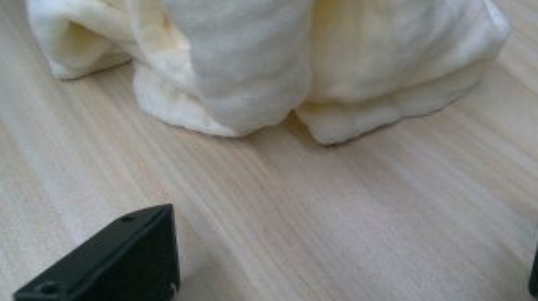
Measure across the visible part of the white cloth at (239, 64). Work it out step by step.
Actual size ≈ 15.0 cm
Endpoints: (50, 64), (485, 64)
Size in the image = 485 - 50 = 435 px
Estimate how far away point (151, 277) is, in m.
0.073
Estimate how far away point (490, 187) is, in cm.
11.2
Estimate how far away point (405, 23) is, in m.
0.091
